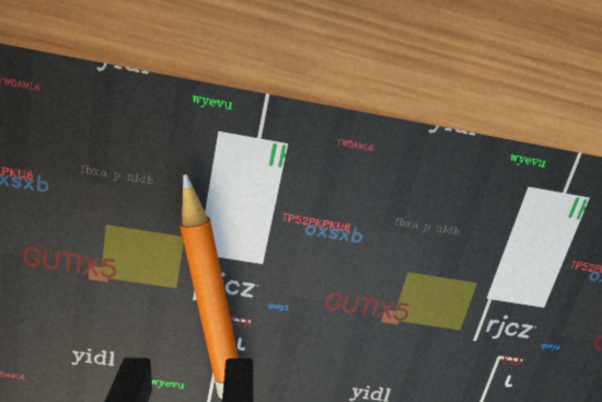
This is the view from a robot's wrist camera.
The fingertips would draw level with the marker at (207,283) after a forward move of 5.8 cm.
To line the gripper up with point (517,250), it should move 15.6 cm right and 1.4 cm up.
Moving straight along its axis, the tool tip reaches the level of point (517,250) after 7.9 cm.
